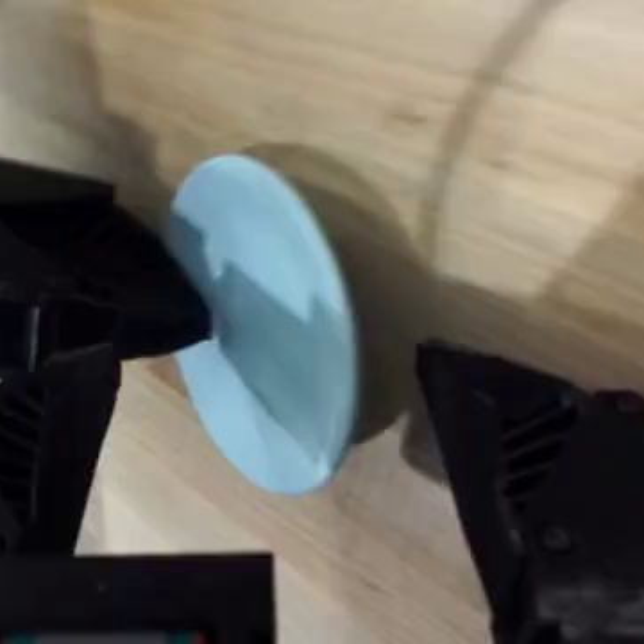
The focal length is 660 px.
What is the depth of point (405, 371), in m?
0.214
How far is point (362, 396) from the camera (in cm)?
22.8
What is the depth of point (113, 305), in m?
0.212
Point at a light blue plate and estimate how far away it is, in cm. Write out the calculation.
Pixel: (274, 369)
Opposite edges: (252, 159), (277, 491)
Apparent span = √((277 − 252)² + (491 − 159)²) = 333 px
Physical span ≈ 10.9 cm
Distance from the camera = focal length × physical span ÷ apparent span = 660 × 10.9 ÷ 333 = 21.6 cm
